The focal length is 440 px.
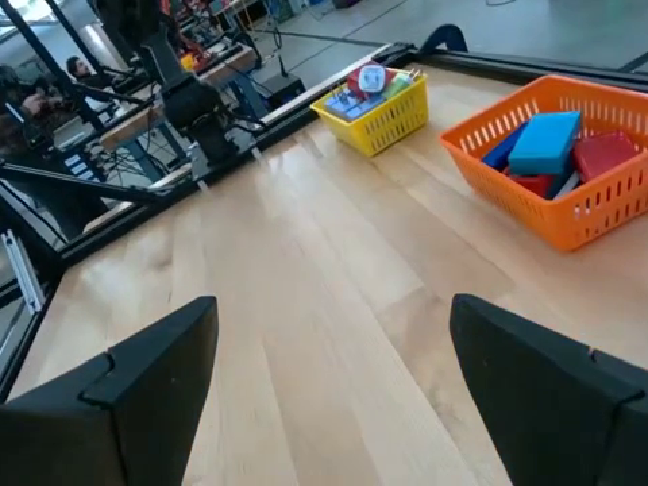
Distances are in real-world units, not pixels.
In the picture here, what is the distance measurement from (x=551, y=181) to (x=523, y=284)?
0.082 metres

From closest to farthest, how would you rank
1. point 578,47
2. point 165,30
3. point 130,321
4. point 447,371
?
1. point 447,371
2. point 130,321
3. point 165,30
4. point 578,47

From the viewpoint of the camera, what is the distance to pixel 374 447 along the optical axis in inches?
10.21

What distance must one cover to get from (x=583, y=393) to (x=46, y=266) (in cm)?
85.0

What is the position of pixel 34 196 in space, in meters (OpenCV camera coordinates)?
(-0.522, -0.084, 0.752)

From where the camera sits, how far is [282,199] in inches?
22.50

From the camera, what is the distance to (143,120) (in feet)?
6.009

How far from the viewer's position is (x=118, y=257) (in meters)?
0.683

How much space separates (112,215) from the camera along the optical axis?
821mm

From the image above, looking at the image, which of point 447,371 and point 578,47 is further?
point 578,47

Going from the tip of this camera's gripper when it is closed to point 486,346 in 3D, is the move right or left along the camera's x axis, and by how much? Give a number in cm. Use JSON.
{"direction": "right", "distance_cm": 2.9}

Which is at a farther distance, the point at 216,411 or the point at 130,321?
the point at 130,321

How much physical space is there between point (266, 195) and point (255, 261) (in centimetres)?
14.9

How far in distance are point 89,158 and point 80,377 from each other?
7.119 feet

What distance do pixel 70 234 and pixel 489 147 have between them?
2.724ft

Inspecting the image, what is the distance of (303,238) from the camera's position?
47.5 cm

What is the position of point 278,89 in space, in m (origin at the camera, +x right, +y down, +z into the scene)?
(-0.270, -0.906, 2.564)

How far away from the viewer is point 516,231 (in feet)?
1.125

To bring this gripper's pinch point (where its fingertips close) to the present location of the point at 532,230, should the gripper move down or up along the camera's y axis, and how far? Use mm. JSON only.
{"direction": "up", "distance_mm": 27}

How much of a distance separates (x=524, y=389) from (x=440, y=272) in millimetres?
271

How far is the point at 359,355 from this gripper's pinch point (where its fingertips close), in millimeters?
217

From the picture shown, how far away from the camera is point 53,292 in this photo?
0.697 m

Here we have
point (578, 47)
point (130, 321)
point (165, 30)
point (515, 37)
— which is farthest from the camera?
point (515, 37)

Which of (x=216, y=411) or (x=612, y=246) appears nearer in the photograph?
(x=612, y=246)

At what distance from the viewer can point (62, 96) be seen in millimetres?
2009

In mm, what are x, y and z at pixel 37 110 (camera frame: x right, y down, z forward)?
(-1347, -625, 1956)

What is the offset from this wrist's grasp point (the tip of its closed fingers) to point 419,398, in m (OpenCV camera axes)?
(0.054, 0.077, 0.161)
